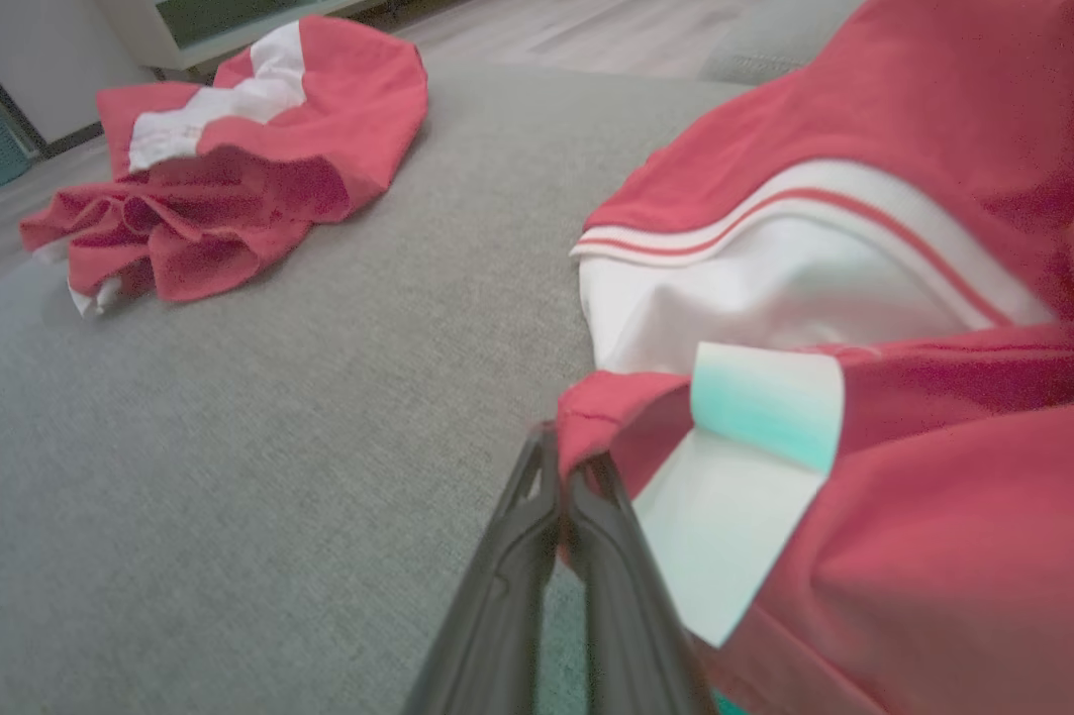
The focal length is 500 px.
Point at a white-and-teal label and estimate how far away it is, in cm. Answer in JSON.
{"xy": [760, 435], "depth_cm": 9.5}
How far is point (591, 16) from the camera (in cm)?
181.9
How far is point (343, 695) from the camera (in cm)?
11.1
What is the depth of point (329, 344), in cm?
18.0
